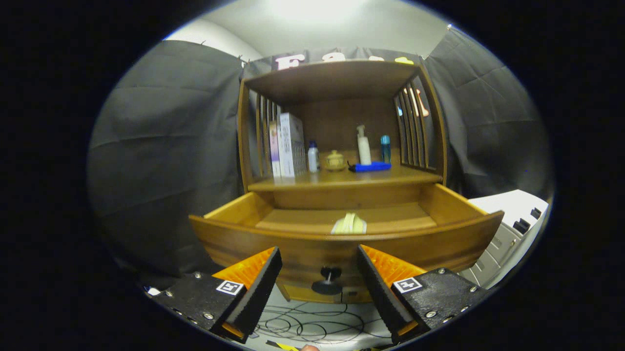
Need depth of the point at (x=224, y=124) from the camera. -> 89.5 centimetres
Need depth of the point at (x=385, y=115) from the camera. -> 61.6 centimetres
Need depth of the point at (x=435, y=270) from the camera. -> 6.4 centimetres
Need depth of the point at (x=370, y=87) from the camera. -> 47.3 centimetres
Need depth of the point at (x=354, y=148) from the camera. -> 67.5 centimetres
Need depth of the point at (x=404, y=204) from the camera. -> 44.0 centimetres
What's the range from the camera to the point at (x=445, y=152)? -> 30.2 centimetres
